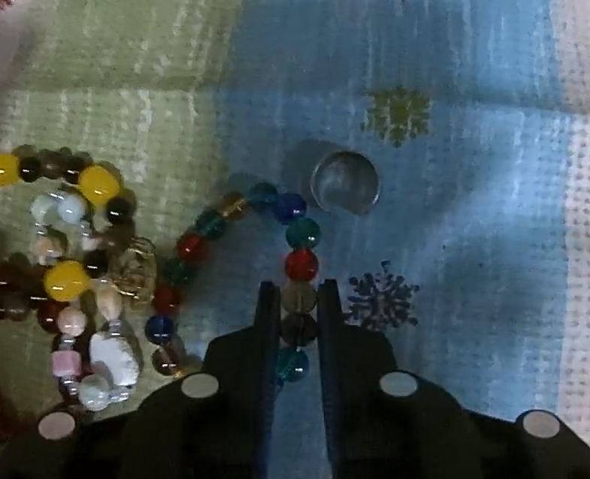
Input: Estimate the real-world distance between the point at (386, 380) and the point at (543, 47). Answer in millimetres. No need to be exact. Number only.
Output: 128
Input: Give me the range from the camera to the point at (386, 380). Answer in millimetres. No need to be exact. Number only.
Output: 84
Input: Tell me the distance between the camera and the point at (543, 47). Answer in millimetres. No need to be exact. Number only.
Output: 135
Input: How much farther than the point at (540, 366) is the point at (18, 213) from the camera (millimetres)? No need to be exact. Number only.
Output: 30
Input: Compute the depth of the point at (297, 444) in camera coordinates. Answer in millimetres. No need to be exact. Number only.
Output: 129
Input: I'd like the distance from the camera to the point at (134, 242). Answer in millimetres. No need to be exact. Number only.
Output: 144
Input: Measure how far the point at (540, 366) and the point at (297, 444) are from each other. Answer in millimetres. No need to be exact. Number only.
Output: 76
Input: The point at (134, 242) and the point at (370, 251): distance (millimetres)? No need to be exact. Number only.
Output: 75
